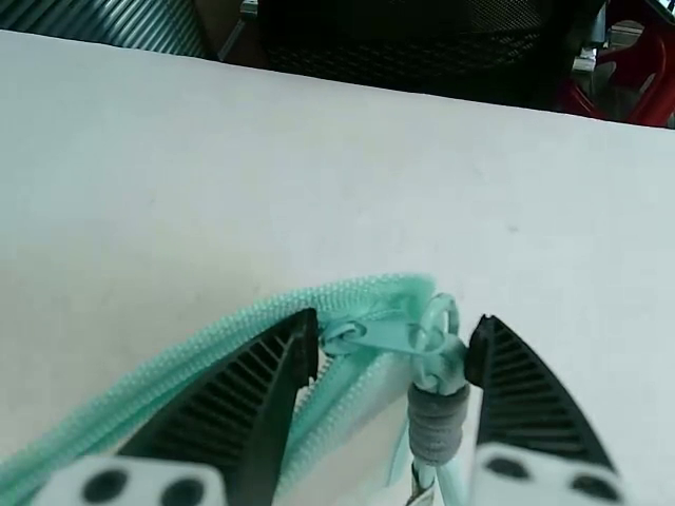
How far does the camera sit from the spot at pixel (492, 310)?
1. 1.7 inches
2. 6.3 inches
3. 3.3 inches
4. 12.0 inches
4. 12.0 inches
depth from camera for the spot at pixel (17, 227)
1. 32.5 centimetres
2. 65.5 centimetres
1. 32.5 centimetres
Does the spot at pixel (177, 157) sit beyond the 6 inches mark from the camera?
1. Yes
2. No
1. Yes
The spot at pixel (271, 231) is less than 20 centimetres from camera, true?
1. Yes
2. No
2. No
